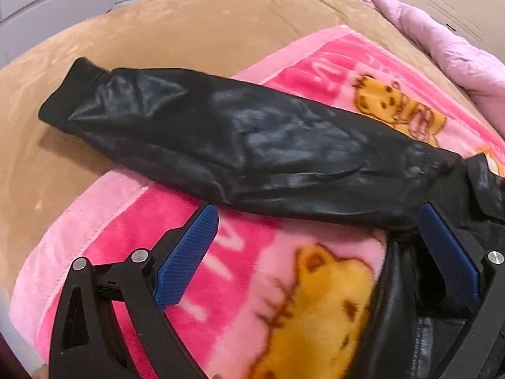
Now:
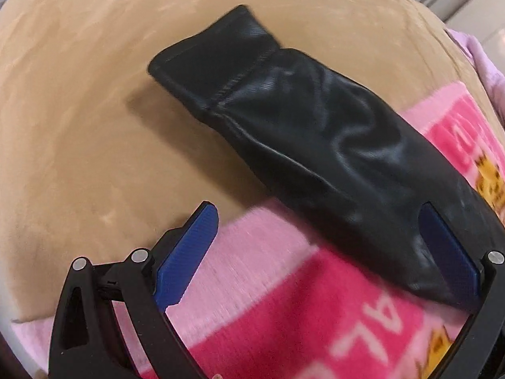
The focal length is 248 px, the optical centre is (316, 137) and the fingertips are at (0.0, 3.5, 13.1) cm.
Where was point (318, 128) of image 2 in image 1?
[132, 110]
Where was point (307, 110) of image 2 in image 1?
[123, 102]
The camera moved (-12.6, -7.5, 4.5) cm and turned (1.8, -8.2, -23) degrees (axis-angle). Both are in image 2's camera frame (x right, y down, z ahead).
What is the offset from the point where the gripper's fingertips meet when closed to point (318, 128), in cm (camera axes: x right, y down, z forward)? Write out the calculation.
In image 1: (132, 110)
Lens distortion: too large to triangulate
Depth by eye ≈ 16.6 cm
Right of the camera = (x - centre x) × depth / focal length = (318 - 316) × 16.6 / 248 = 0.1 cm
Down from the camera = (y - centre y) × depth / focal length = (128 - 137) × 16.6 / 248 = -0.6 cm
Offset = (right, down, depth) - fingertips = (0.1, -0.6, 16.6) - (0.0, 3.5, 13.1) = (0.1, -4.1, 3.5) cm
Between the fingers? no
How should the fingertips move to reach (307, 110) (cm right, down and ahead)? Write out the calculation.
In image 1: (123, 102)
Lens distortion: too large to triangulate
Depth by eye ≈ 16.6 cm
Right of the camera = (x - centre x) × depth / focal length = (307 - 316) × 16.6 / 248 = -0.6 cm
Down from the camera = (y - centre y) × depth / focal length = (110 - 137) × 16.6 / 248 = -1.8 cm
Offset = (right, down, depth) - fingertips = (-0.6, -1.8, 16.6) - (0.0, 3.5, 13.1) = (-0.6, -5.3, 3.5) cm
Between the fingers? no
